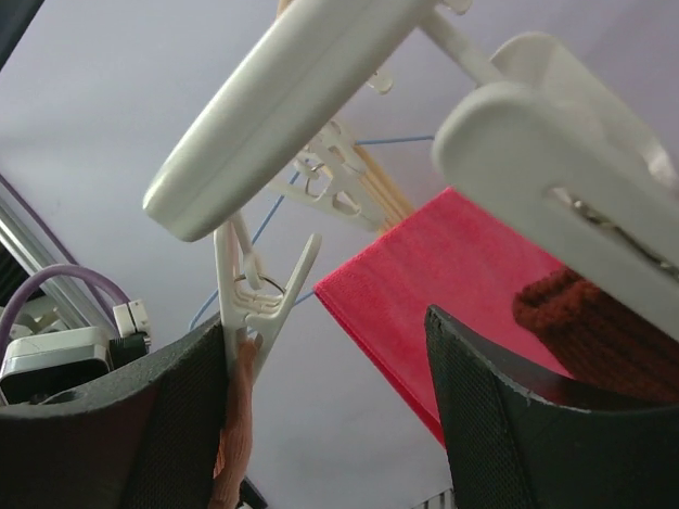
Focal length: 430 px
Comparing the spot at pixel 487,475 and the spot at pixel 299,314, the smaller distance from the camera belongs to the spot at pixel 487,475.
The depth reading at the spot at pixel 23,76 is 646 mm.
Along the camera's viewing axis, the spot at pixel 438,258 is 418 mm out.
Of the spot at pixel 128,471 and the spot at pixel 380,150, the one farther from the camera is the spot at pixel 380,150.
